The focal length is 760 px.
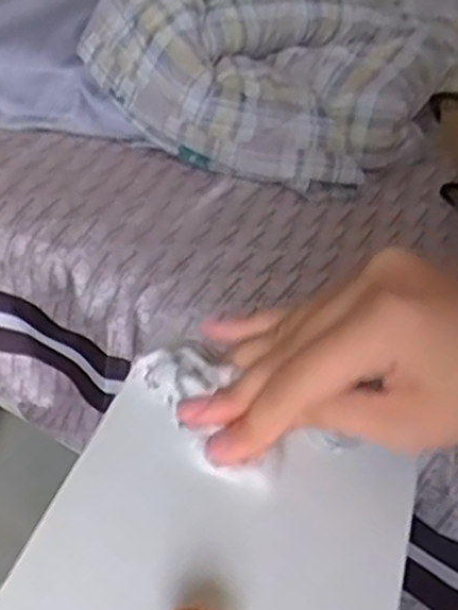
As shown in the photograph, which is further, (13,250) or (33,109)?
(33,109)

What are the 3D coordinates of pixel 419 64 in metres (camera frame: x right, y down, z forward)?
(0.241, -0.306, 1.051)

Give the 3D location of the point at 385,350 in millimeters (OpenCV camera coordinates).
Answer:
(53, 16, 267)

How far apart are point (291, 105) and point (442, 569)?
1.845ft

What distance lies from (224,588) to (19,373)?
77.3 cm

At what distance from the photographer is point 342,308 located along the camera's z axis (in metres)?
0.286

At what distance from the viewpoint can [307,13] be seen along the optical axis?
3.271 feet

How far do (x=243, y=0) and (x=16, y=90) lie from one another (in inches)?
12.04

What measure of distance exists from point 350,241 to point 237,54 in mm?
285

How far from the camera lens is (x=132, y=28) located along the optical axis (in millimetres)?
943

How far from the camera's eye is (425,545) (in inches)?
29.63

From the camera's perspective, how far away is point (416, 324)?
10.53 inches

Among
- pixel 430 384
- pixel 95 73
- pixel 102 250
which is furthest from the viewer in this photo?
pixel 95 73

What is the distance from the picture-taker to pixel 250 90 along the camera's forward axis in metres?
0.955

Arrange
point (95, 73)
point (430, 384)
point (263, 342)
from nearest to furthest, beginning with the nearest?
point (430, 384), point (263, 342), point (95, 73)

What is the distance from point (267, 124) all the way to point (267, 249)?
16.9cm

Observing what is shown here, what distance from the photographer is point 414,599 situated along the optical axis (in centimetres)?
76.9

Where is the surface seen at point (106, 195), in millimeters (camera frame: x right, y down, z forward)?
(-150, -133, 939)

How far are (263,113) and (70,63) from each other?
252 millimetres

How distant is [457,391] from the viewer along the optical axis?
280mm

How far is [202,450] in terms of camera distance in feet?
0.967

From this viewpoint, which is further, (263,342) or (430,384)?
(263,342)

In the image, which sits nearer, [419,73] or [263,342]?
[263,342]
